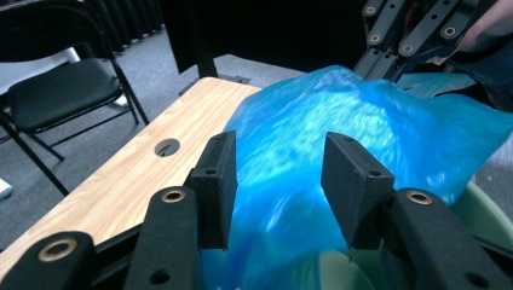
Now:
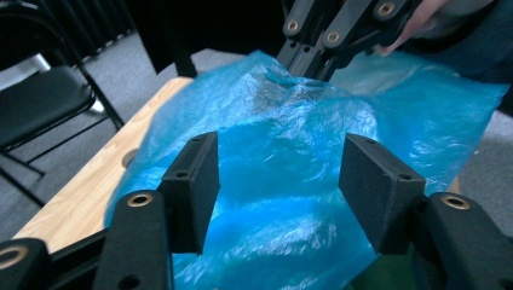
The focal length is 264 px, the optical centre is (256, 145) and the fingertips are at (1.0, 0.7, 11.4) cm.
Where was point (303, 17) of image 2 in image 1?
[384, 32]
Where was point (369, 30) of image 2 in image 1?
[433, 45]
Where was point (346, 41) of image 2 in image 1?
[417, 52]
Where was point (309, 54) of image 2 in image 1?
[388, 60]
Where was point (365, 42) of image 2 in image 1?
[430, 54]
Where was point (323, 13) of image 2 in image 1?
[393, 31]
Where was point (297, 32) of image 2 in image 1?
[378, 42]
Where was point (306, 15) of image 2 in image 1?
[386, 31]
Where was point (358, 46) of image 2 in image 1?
[424, 56]
